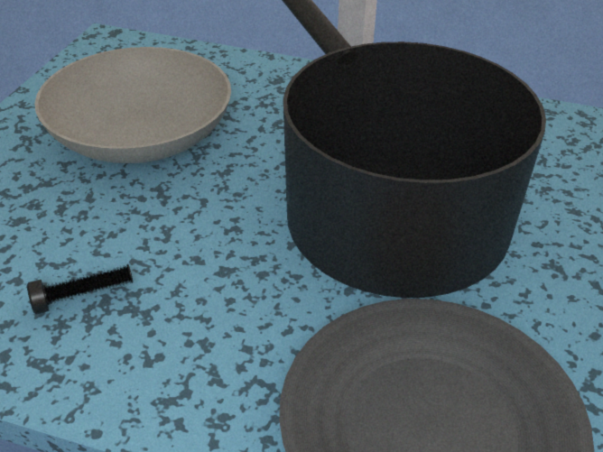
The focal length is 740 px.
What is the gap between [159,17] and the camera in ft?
8.293

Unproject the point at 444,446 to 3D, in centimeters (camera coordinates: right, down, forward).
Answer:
(9.1, 14.0, 47.1)

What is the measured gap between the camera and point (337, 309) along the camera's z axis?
0.563 meters

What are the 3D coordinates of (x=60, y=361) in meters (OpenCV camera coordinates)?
(-0.170, 0.095, 0.523)

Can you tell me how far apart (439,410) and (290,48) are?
2.013m

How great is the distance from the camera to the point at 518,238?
626mm

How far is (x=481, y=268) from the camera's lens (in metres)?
0.576

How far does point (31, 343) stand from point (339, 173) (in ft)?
0.829

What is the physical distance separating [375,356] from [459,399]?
0.209ft

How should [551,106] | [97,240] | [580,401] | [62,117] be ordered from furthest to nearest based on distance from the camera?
[551,106] → [62,117] → [97,240] → [580,401]

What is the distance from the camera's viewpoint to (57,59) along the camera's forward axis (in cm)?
84.6

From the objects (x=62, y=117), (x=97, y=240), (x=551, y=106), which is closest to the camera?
(x=97, y=240)

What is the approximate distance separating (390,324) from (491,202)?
0.370ft

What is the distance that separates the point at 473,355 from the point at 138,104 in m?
0.438

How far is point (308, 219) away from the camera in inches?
22.54

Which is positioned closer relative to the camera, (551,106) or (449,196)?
(449,196)

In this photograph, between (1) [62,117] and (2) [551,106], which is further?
(2) [551,106]

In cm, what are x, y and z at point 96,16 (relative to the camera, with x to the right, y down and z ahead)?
(-69.8, -71.2, 252.6)

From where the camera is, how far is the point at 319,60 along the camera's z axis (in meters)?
0.619

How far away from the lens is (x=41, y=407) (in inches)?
19.44

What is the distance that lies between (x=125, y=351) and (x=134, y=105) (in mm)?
322

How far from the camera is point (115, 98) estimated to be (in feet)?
2.511
